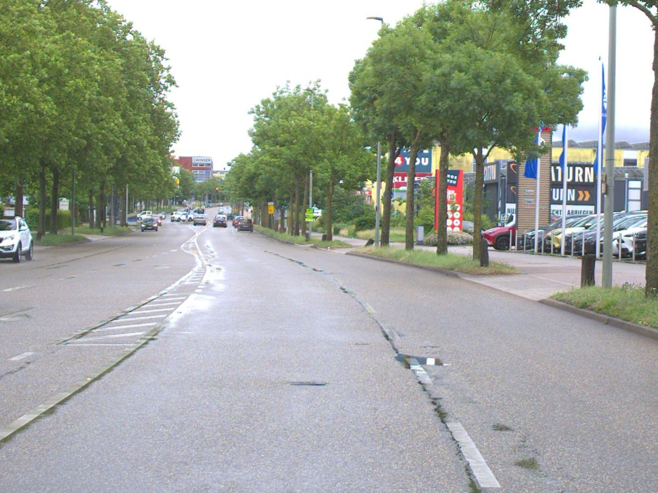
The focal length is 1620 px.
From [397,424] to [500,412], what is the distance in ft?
4.28

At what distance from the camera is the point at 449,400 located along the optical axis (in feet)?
46.8

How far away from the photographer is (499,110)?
41.5 metres

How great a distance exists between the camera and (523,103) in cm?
4143

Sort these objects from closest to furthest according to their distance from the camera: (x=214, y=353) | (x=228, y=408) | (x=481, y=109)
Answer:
(x=228, y=408) < (x=214, y=353) < (x=481, y=109)

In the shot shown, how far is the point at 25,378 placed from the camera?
16247 mm

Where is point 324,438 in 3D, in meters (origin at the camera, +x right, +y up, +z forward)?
(-0.04, -1.39, 11.86)

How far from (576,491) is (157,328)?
1458 centimetres

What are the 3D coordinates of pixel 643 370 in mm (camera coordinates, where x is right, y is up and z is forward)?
(3279, -1289, 16896)

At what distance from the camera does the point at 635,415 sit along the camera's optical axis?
13.2 metres

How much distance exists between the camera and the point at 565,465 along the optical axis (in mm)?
10582

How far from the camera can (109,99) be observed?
75361mm

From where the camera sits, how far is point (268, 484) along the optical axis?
9.71 meters

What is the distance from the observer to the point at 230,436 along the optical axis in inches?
469

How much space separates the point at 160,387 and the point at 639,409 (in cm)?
458

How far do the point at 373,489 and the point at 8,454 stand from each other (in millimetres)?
2833

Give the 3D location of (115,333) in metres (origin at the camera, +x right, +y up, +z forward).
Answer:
(-2.92, -1.19, 22.37)

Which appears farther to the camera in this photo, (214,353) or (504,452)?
(214,353)

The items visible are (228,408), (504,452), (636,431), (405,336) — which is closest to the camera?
(504,452)

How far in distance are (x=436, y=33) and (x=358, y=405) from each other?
31994 mm

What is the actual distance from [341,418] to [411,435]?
3.91ft

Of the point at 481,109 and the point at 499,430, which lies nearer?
the point at 499,430

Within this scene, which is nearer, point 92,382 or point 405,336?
point 92,382
